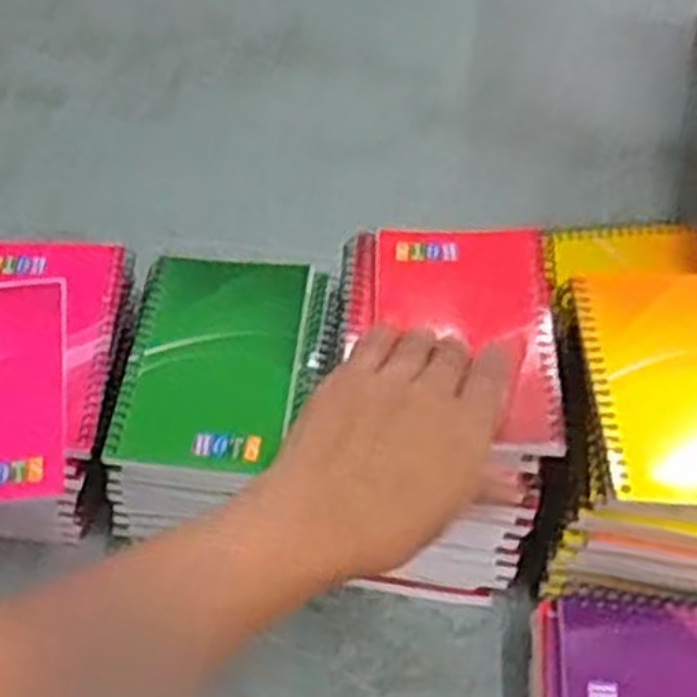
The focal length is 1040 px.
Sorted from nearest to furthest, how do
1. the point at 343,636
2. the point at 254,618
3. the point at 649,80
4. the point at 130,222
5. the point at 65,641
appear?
the point at 65,641, the point at 254,618, the point at 343,636, the point at 130,222, the point at 649,80

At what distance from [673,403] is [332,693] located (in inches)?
8.06

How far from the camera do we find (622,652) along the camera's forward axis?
45.0 centimetres

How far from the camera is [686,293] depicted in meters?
0.524

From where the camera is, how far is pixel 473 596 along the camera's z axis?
525mm

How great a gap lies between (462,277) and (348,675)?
7.88 inches

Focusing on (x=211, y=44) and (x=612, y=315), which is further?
(x=211, y=44)

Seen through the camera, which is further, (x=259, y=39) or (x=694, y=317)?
(x=259, y=39)

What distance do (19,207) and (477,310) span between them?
0.357 metres

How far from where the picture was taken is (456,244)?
21.13 inches

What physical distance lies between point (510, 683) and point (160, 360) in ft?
0.752

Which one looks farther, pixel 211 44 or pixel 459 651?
pixel 211 44

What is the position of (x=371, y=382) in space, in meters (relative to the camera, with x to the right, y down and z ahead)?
(0.009, 0.014, 0.414)

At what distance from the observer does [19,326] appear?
20.02 inches

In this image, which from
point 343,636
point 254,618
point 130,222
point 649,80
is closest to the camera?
point 254,618

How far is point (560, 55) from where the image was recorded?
33.56 inches

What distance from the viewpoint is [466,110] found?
31.78 inches

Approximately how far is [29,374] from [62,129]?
33.1 centimetres

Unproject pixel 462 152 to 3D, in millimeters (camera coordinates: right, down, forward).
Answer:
(79, -139, 772)

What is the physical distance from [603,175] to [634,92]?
0.321 ft

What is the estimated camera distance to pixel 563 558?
1.589ft

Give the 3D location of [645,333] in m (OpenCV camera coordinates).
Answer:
(0.137, -0.006, 0.504)

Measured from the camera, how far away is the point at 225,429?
48.3cm
